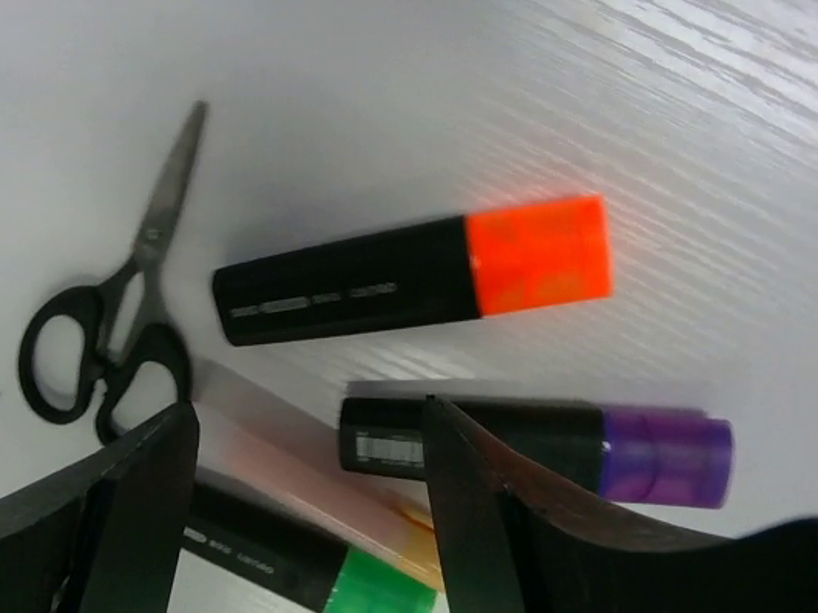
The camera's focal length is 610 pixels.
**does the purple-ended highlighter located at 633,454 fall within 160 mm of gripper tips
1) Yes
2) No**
1)

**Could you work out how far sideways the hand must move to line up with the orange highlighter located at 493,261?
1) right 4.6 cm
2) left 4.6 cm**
1)

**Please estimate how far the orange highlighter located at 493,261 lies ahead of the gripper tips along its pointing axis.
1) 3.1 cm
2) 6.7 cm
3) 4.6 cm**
1)

